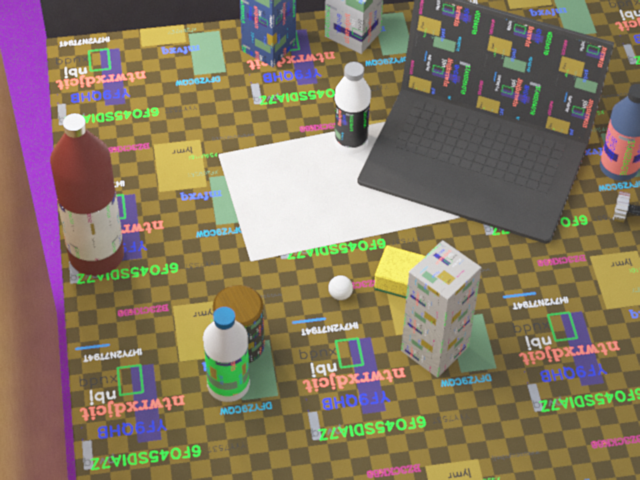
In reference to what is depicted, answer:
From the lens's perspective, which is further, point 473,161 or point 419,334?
point 473,161

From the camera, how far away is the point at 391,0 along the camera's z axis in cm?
302.9

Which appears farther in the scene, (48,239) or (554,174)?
(48,239)

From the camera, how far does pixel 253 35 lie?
268.9 centimetres

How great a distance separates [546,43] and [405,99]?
0.897 feet

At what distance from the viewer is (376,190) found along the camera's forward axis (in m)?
2.552

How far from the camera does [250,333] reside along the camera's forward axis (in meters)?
2.287

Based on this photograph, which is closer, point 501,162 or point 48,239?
point 501,162

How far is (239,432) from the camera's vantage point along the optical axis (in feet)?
7.482

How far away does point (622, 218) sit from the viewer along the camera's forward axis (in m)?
2.496

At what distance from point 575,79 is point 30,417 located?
3.393 ft

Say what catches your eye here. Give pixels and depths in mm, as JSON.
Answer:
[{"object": "laptop", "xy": [490, 117], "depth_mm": 2639}, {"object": "ball", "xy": [340, 287], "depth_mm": 2397}]

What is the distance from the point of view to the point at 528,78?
2568 millimetres

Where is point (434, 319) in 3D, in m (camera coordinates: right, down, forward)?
(0.163, 0.113, 2.239)

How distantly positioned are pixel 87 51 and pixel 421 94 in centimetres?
58.8

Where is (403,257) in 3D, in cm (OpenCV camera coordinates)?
(12.9, 2.7, 242.5)

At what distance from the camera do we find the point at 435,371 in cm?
233.3

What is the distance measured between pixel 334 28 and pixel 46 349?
2.780 feet
